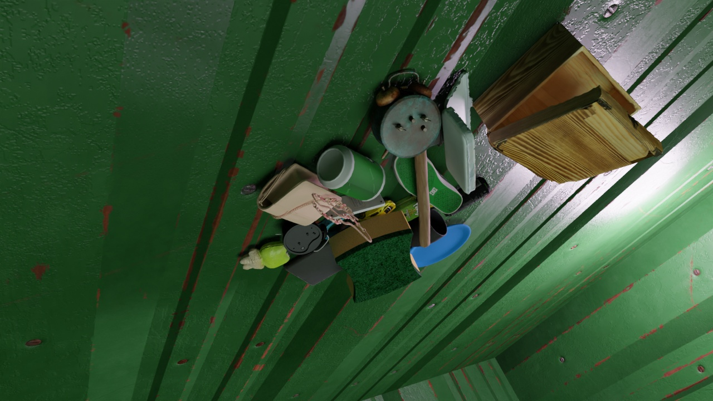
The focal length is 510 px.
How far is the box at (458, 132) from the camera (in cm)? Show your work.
Edge pixels: (459, 73), (466, 193)
Physical span ≈ 24.2 cm
Span in pixels = √((466 - 459)² + (193 - 73)²) = 120 px
Depth = focal length × physical span / span in pixels = 510 × 24.2 / 120 = 102.8 cm
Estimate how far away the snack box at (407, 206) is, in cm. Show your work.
Edge pixels: (408, 195), (408, 221)
Physical span ≈ 6.7 cm
Span in pixels = 221 - 195 = 26 px
Depth = focal length × physical span / span in pixels = 510 × 6.7 / 26 = 131.4 cm
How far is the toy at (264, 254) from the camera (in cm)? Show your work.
Edge pixels: (242, 266), (287, 250)
Physical span ≈ 11.1 cm
Span in pixels = √((287 - 242)² + (266 - 250)²) = 48 px
Depth = focal length × physical span / span in pixels = 510 × 11.1 / 48 = 117.9 cm
